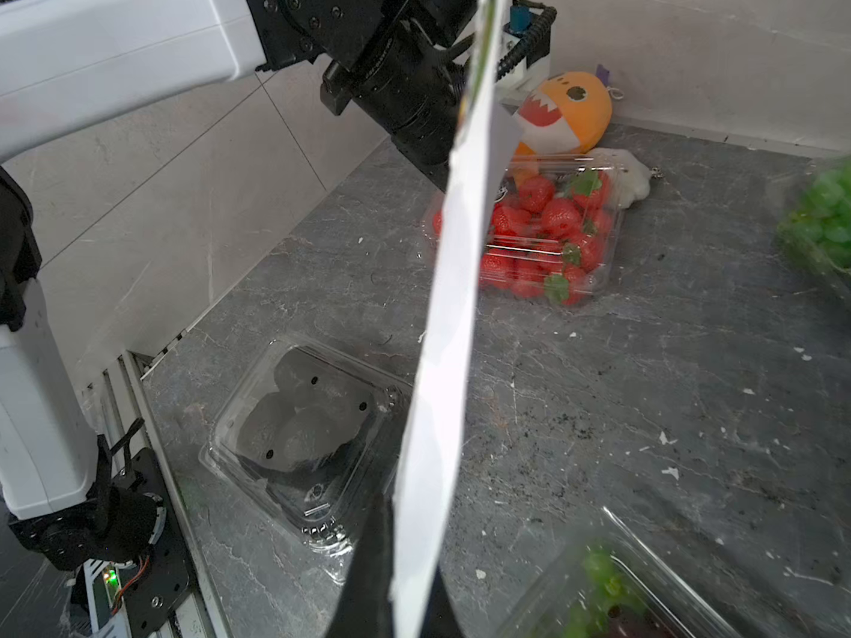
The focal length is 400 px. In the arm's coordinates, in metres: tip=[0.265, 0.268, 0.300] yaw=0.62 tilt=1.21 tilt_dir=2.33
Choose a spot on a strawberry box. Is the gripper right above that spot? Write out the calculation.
Strawberry box: at (555, 219)
Going straight down, the gripper lands at: (534, 616)
Error right in the image ≈ 0.090 m
Error up in the image ≈ 0.304 m
Image right, in the arm's axes = (cos(yaw), sin(yaw)) = (cos(0.62), sin(0.62)) = (0.814, 0.581)
Image up, in the arm's axes = (-sin(yaw), cos(yaw)) = (-0.581, 0.814)
Move = error right × image right + error up × image up = 0.090 × (0.814, 0.581) + 0.304 × (-0.581, 0.814) = (-0.103, 0.300) m
New position = tip + move = (0.265, 0.268) + (-0.103, 0.300) = (0.162, 0.568) m
Length of the move = √((-0.103)² + 0.300²) = 0.317 m
Lined up (within 0.02 m)? 0.317 ≥ 0.02, so no
